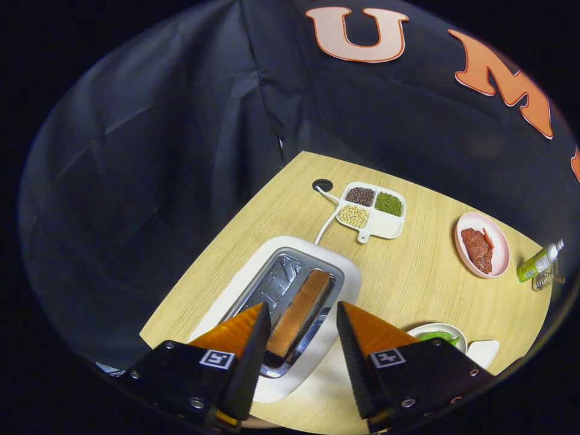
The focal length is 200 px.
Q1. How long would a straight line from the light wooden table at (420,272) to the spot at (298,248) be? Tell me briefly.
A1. Close to 11.4 inches.

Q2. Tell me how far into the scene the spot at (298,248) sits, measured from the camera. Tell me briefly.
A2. About 8.2 inches from the camera.

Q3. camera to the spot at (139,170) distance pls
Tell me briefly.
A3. It's roughly 20.0 inches from the lens.

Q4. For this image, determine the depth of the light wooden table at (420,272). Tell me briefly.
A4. I'd say 12.6 inches.

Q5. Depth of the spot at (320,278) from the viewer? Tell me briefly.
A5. I'd estimate 7.1 inches.

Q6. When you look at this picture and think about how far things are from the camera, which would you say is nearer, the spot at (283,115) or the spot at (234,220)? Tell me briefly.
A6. The spot at (234,220) is closer to the camera.

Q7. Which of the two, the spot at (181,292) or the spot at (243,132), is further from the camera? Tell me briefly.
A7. Farther: the spot at (243,132)

